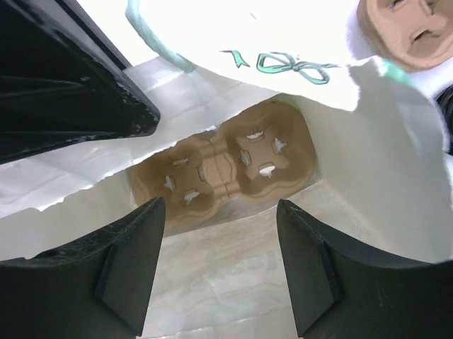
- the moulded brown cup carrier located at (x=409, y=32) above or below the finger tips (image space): Above
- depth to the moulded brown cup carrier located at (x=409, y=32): 295 mm
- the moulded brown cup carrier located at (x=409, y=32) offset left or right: Right 200 mm
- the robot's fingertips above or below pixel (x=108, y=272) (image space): Above
